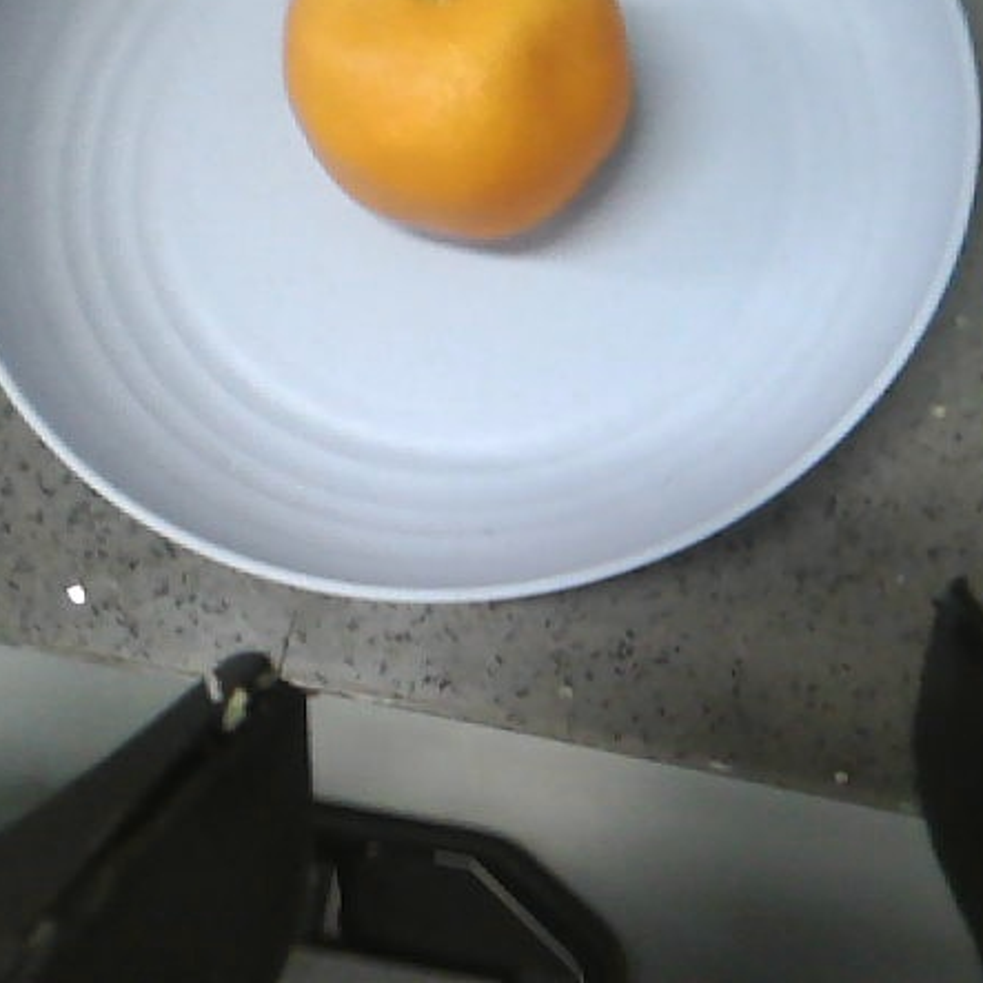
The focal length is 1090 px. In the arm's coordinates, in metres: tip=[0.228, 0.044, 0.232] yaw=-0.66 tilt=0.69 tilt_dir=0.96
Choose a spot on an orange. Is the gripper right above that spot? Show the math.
Orange: at (460, 85)
Going straight down, the gripper lands at: (636, 765)
Gap right in the picture ≈ -0.027 m
Gap up in the picture ≈ 0.121 m
Picture right, in the arm's axes = (cos(yaw), sin(yaw)) = (cos(-0.66), sin(-0.66)) = (0.790, -0.613)
Picture up, in the arm's axes = (-sin(yaw), cos(yaw)) = (0.613, 0.790)
Move = gap right × picture right + gap up × picture up = -0.027 × (0.790, -0.613) + 0.121 × (0.613, 0.790) = (0.053, 0.112) m
Target = tip + move = (0.228, 0.044) + (0.053, 0.112) = (0.281, 0.156) m
Length of the move = √(0.053² + 0.112²) = 0.124 m
Lined up (within 0.02 m)? 0.124 ≥ 0.02, so no
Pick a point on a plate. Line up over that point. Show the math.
Plate: at (347, 404)
Going straight down, the gripper lands at: (636, 765)
Gap right in the picture ≈ -0.063 m
Gap up in the picture ≈ 0.079 m
Picture right, in the arm's axes = (cos(yaw), sin(yaw)) = (cos(-0.66), sin(-0.66)) = (0.790, -0.613)
Picture up, in the arm's axes = (-sin(yaw), cos(yaw)) = (0.613, 0.790)
Move = gap right × picture right + gap up × picture up = -0.063 × (0.790, -0.613) + 0.079 × (0.613, 0.790) = (-0.001, 0.101) m
Target = tip + move = (0.228, 0.044) + (-0.001, 0.101) = (0.227, 0.145) m
Length of the move = √((-0.001)² + 0.101²) = 0.101 m
Lined up before the move (within 0.02 m)? 0.101 ≥ 0.02, so no
